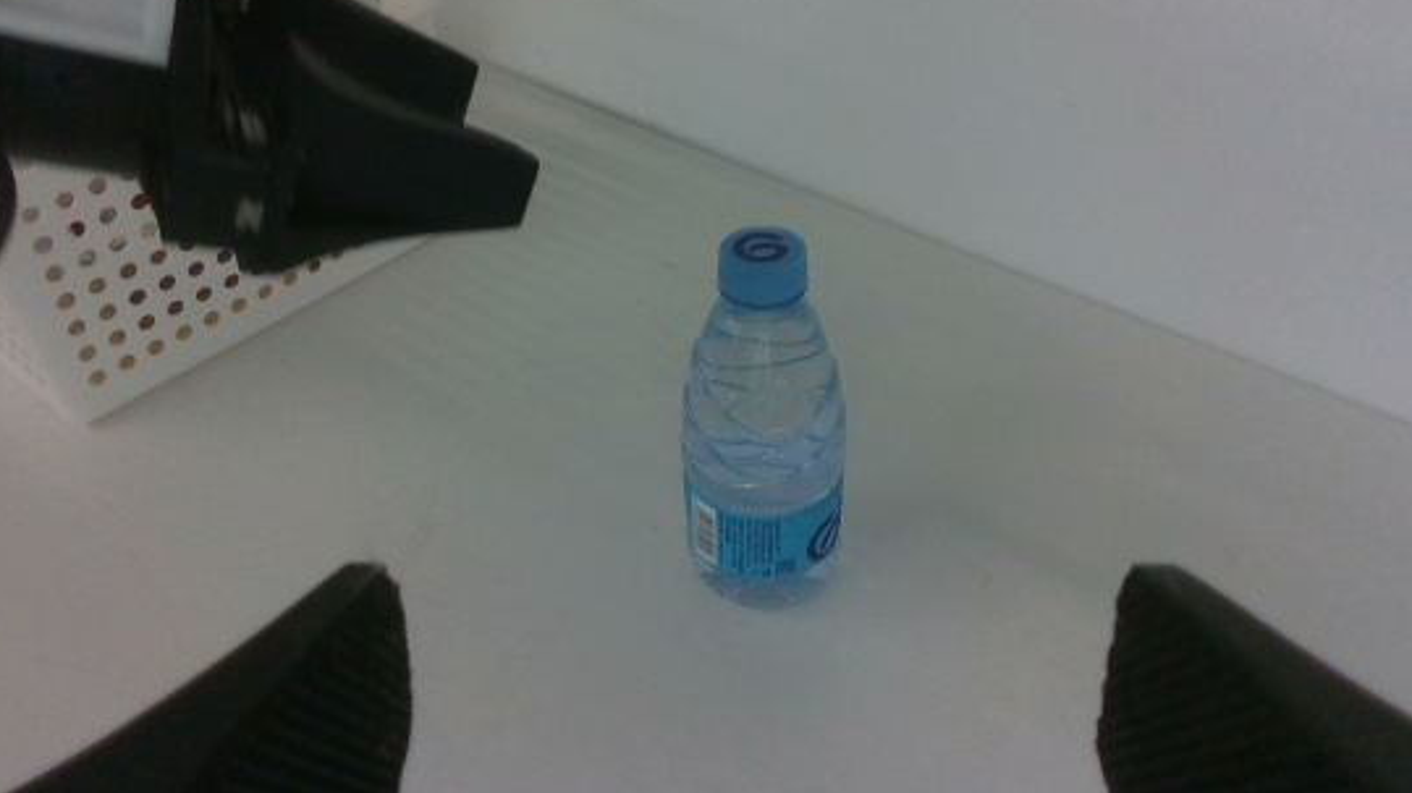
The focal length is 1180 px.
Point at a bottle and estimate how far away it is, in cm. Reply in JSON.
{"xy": [768, 420], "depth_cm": 43.7}
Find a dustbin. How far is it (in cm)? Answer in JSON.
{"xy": [124, 289], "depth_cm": 56.0}
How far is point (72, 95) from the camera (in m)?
0.265
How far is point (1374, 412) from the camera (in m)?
0.580
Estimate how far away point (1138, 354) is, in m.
0.620
